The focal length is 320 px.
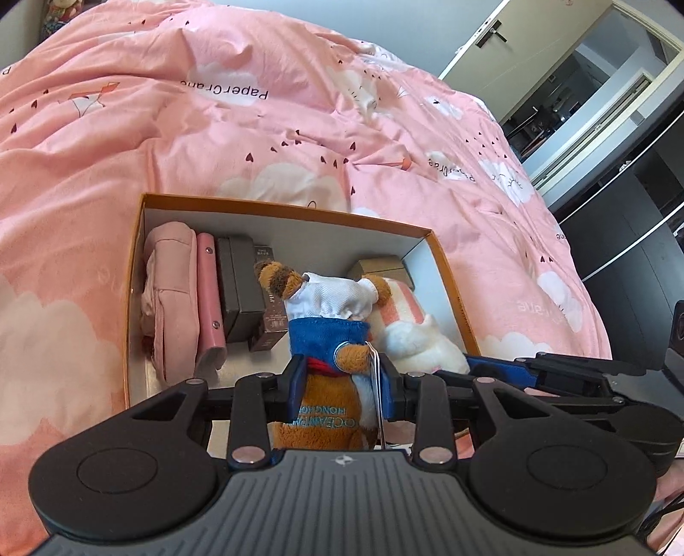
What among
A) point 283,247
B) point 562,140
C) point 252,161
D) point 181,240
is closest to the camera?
point 181,240

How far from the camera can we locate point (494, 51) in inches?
61.51

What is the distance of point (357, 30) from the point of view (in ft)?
4.853

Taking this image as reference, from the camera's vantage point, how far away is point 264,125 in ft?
1.465

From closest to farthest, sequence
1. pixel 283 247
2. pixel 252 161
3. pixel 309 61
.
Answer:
1. pixel 283 247
2. pixel 252 161
3. pixel 309 61

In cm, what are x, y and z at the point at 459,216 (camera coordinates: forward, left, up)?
(43.2, -16.8, 10.0)

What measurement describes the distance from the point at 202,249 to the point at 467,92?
239.1 centimetres

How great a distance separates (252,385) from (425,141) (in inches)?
30.38

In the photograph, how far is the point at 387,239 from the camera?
0.349m

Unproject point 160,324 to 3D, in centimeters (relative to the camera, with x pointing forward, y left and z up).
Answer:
(19.8, 12.9, -2.7)

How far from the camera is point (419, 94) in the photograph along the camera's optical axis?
1.017 meters

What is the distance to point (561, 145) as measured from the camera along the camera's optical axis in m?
2.575

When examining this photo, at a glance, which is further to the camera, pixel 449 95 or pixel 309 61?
pixel 449 95

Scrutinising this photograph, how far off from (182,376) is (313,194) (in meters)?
0.286

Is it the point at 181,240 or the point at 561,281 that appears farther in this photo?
the point at 561,281

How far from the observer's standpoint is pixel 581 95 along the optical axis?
317.0 centimetres

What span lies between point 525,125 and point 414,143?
175.95 inches

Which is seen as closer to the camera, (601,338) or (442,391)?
(442,391)

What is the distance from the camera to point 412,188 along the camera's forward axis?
1.494ft

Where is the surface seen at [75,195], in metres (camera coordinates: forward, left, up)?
(0.203, 0.240, 0.081)

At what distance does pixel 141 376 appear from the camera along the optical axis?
0.213 metres

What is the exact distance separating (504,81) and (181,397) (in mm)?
2650

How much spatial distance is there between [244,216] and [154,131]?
0.710 feet
